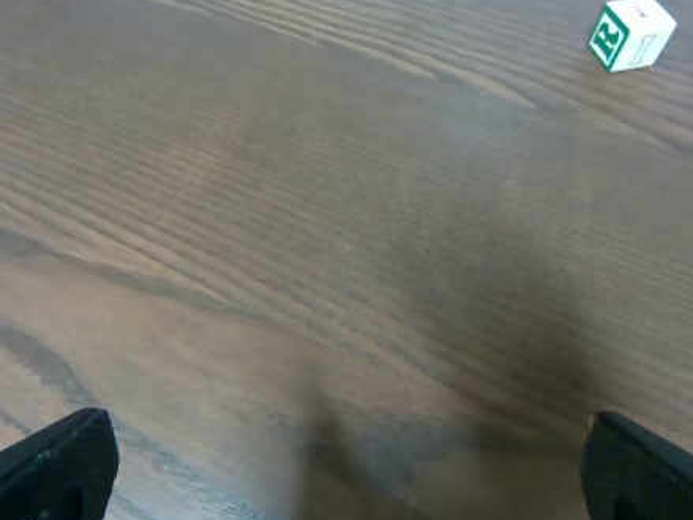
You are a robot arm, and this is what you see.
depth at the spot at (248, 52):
32.1 cm
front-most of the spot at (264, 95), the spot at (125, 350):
the spot at (125, 350)
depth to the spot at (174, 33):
33.1 cm
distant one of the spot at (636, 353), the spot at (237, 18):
the spot at (237, 18)
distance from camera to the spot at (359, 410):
20.5 cm
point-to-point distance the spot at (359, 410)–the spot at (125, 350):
10.2 cm
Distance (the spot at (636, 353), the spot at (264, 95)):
23.5 cm
